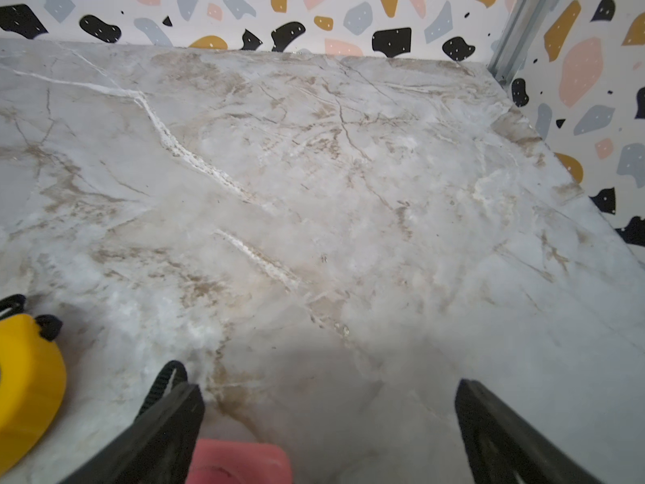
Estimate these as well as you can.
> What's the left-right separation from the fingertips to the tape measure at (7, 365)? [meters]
Left 0.126 m.
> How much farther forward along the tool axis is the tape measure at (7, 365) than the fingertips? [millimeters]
11 mm.
